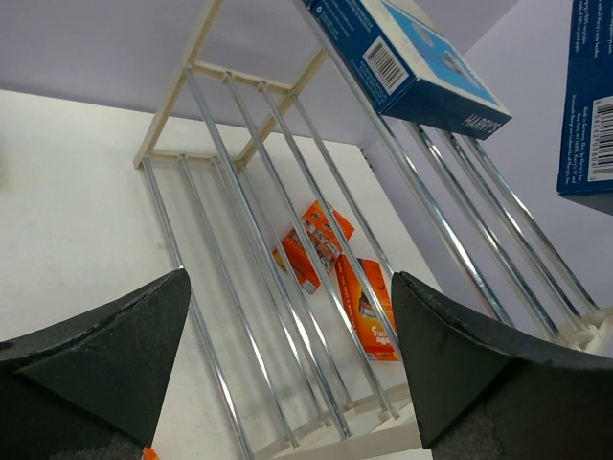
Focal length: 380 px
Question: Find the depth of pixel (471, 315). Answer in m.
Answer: About 0.097 m.

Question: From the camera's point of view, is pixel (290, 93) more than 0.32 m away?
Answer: Yes.

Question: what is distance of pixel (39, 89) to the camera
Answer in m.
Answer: About 0.530 m.

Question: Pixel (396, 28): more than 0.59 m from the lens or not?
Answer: No.

